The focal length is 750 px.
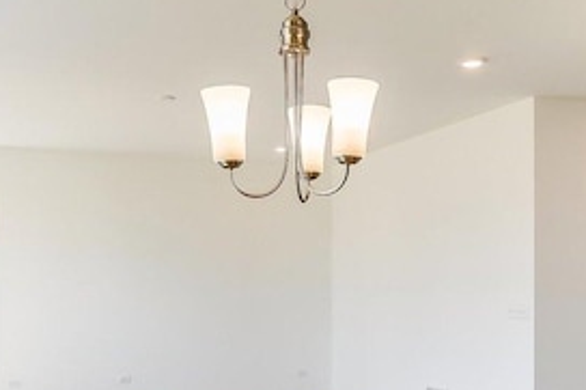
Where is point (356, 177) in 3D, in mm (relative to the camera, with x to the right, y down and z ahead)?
(644, -156, 8070)

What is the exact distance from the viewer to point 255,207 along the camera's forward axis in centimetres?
814

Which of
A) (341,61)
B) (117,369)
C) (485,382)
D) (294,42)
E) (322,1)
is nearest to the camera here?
(294,42)

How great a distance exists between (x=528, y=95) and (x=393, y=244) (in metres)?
2.09

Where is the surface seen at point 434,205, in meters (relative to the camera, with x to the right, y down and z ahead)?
(1.21, 0.12, 6.76)

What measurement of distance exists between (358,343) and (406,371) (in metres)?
0.91

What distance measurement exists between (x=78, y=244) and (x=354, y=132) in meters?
5.37

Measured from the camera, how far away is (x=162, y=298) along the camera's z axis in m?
7.60

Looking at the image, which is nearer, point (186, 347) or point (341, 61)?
point (341, 61)

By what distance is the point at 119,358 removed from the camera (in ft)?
24.1

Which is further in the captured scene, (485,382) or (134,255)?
(134,255)

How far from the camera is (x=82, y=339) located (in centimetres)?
724

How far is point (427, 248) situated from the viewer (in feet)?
22.2

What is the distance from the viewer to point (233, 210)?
8.03 meters

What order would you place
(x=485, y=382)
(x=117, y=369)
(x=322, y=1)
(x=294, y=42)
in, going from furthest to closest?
(x=117, y=369) → (x=485, y=382) → (x=322, y=1) → (x=294, y=42)

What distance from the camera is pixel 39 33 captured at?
403 centimetres

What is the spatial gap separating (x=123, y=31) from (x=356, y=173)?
14.4ft

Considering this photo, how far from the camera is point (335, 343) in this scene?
8.23 metres

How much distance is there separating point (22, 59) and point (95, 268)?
332 cm

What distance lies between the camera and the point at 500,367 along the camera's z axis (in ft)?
19.1

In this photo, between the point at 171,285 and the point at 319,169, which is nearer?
the point at 319,169

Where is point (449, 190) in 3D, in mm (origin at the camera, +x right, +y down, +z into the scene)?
(1302, -13, 6599)

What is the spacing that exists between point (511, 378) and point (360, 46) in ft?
9.33
